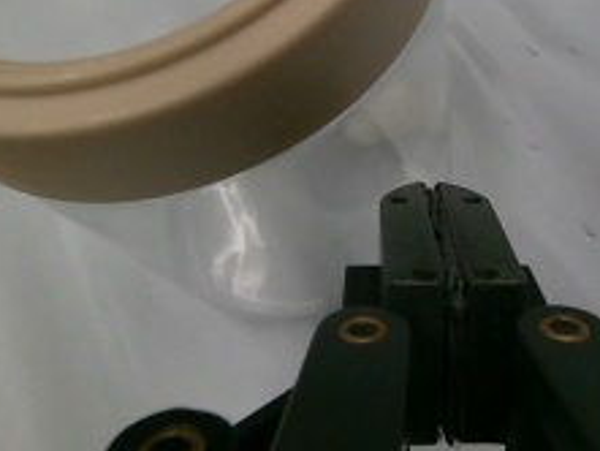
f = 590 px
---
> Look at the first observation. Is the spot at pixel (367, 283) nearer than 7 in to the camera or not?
Yes
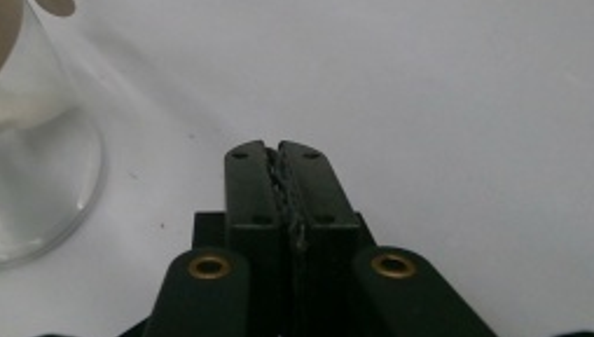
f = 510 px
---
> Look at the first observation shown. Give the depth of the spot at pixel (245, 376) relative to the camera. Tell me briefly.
5.6 in.
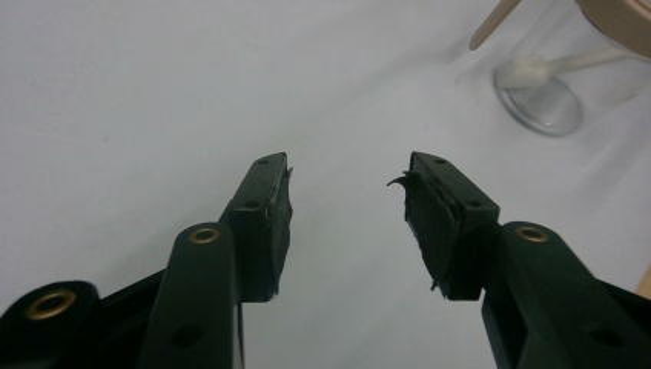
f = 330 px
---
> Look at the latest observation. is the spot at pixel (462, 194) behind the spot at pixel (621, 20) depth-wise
No
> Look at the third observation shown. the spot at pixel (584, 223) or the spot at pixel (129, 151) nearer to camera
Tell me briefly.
the spot at pixel (129, 151)
